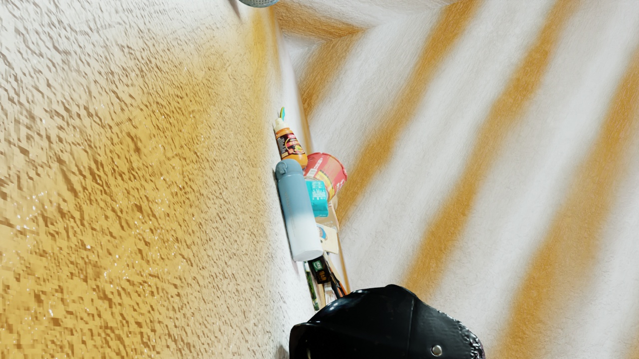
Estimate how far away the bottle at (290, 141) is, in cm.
121.8
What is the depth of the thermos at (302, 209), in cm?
96.9
